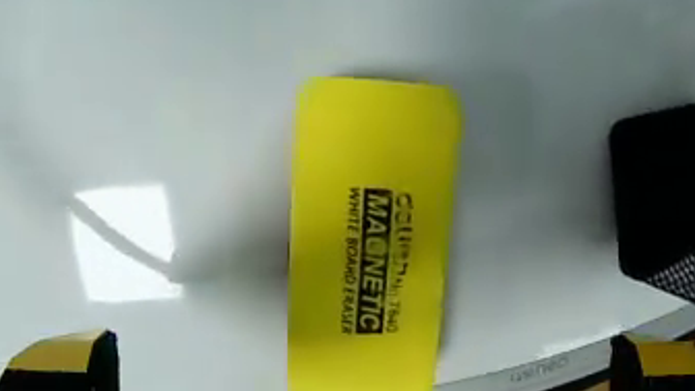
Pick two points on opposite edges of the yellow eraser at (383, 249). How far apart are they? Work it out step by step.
True span ≈ 4.7 cm
Edge pixels: (290, 242), (447, 255)
Span in the image = √((447 - 290)² + (255 - 242)²) = 158 px
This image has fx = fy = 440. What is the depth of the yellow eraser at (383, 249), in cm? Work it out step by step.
Distance = focal length × true span / span in the image = 440 × 4.7 / 158 = 13.1 cm
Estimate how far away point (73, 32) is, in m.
0.14
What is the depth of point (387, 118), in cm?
12.6
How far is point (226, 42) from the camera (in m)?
0.15
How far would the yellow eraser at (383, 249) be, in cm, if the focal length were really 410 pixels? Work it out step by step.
Distance = focal length × true span / span in the image = 410 × 4.7 / 158 = 12.2 cm
